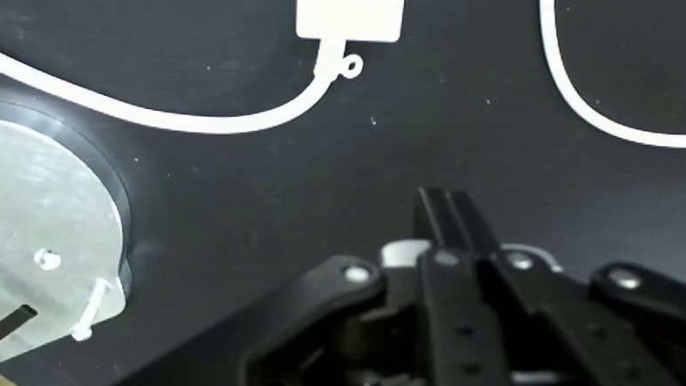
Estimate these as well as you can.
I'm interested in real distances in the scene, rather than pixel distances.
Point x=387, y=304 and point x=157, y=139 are 28.3 centimeters apart.
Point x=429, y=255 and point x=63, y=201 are 30.8 centimeters apart.
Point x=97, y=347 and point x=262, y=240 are 16.0 centimeters apart.
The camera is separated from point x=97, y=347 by 47.3 centimeters.
